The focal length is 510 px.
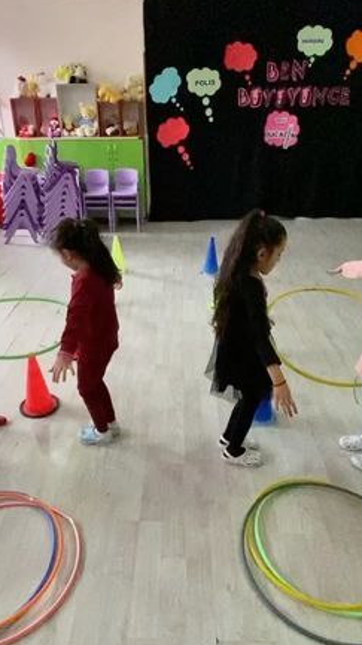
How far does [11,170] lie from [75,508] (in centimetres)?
424

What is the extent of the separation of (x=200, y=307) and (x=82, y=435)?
1699mm

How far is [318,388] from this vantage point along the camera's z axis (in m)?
2.81

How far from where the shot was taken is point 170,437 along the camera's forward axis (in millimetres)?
2384

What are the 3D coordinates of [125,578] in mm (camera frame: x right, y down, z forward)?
(-187, 870, 1678)

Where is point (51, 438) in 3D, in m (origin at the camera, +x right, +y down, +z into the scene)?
(-0.61, 0.55, 2.36)

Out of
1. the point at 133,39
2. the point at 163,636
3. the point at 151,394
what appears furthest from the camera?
the point at 133,39

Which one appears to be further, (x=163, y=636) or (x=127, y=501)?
(x=127, y=501)

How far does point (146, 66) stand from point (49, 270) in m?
2.66

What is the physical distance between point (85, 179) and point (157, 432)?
4.14 metres

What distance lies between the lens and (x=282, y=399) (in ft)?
5.76

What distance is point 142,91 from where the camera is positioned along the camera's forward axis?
5.79 meters

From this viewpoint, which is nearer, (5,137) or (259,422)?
(259,422)

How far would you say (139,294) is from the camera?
4.00 metres

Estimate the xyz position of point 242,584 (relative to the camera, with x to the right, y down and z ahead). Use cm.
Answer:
(20, 88, 167)

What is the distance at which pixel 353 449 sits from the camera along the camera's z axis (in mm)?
2298

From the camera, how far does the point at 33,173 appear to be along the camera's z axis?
5335 millimetres

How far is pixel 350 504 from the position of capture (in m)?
2.00

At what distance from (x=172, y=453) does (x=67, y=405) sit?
26.2 inches

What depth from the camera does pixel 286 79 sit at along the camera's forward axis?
19.1ft

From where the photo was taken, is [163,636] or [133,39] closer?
[163,636]

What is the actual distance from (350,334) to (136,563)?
228 centimetres

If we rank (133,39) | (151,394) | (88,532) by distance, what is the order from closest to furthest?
1. (88,532)
2. (151,394)
3. (133,39)
